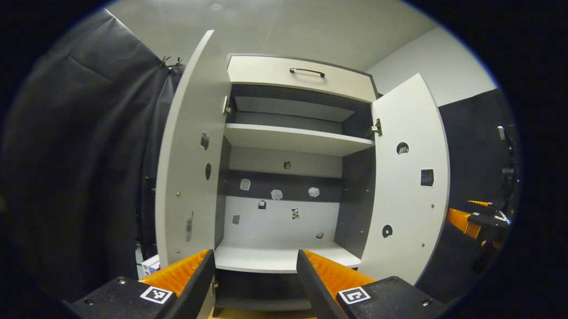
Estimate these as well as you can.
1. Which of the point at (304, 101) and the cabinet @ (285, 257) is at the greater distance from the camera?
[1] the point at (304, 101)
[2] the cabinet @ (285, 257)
[1]
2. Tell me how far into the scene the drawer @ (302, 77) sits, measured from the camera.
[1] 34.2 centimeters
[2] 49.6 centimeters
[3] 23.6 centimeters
[2]
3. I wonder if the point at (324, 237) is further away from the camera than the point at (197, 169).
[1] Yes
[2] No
[1]
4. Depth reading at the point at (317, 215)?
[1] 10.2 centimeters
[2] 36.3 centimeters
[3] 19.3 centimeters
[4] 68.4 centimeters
[4]
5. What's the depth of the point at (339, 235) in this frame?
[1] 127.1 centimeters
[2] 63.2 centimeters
[2]
